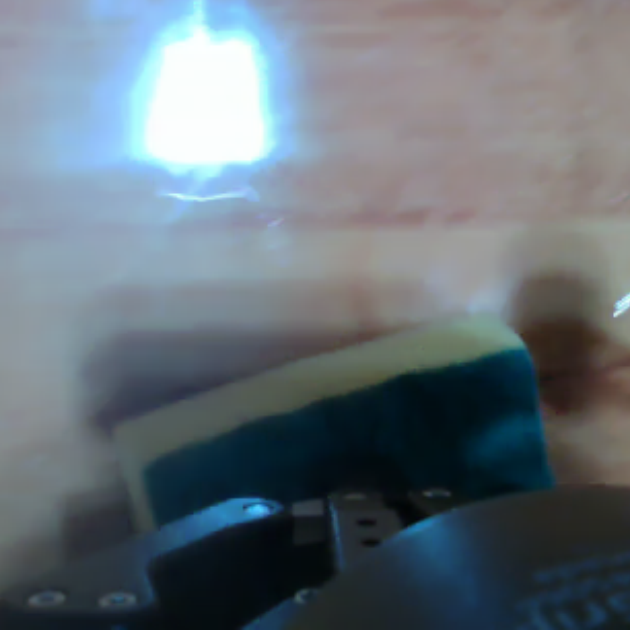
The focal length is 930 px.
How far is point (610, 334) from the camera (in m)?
0.250
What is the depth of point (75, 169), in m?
0.241
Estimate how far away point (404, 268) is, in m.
0.246
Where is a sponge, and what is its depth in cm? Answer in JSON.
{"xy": [406, 412], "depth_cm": 20.5}
